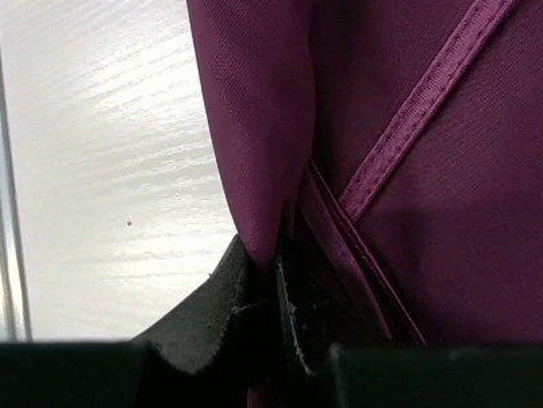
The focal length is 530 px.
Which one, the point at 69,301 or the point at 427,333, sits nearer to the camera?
the point at 427,333

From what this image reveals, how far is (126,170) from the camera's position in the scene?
0.201 m

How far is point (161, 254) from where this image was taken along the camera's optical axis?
0.634 ft

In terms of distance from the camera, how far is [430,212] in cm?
12.6

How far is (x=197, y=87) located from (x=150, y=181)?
0.042 m

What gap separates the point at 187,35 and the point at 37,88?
10.2cm

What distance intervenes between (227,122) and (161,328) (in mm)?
58

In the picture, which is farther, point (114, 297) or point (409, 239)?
point (114, 297)

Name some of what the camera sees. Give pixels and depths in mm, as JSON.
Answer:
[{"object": "cloth", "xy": [515, 195], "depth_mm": 113}]

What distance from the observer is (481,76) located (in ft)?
0.377

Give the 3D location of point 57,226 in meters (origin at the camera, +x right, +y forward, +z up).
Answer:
(-0.097, 0.238, -0.010)

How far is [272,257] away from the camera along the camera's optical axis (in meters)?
0.128

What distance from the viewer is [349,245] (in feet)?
0.458

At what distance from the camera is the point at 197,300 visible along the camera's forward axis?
102 mm

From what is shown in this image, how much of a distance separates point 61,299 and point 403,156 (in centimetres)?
17.9

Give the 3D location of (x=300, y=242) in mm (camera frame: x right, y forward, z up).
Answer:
(8, 139, -10)

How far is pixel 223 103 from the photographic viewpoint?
0.128 metres

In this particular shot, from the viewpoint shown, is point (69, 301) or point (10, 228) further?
point (10, 228)
